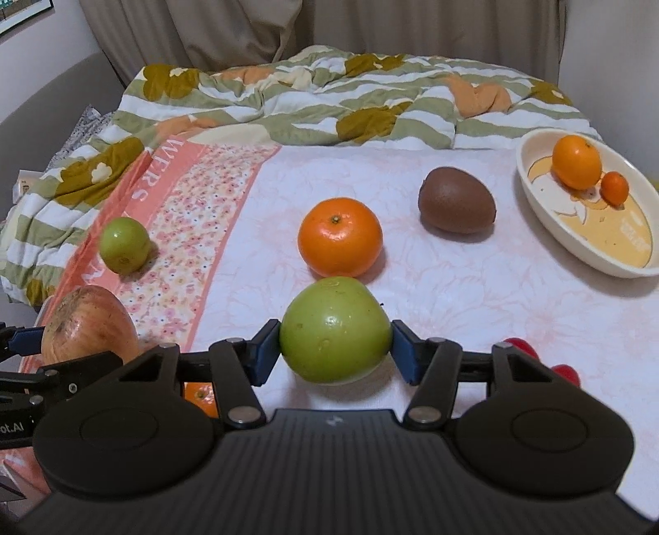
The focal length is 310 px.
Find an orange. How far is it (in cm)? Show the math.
Position in the image: (340, 236)
Endpoints: (297, 236), (383, 238)
Span in pixels = √((383 − 297)² + (238 − 236)²) = 86 px
True span ≈ 5.8 cm
Depth = focal length × true span ÷ span in pixels = 310 × 5.8 ÷ 86 = 20.9 cm
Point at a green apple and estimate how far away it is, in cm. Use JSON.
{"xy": [336, 333], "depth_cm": 11.8}
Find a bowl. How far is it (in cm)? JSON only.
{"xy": [543, 205], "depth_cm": 19.5}
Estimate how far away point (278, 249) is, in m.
0.248
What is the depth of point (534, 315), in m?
0.180
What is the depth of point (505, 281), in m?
0.201
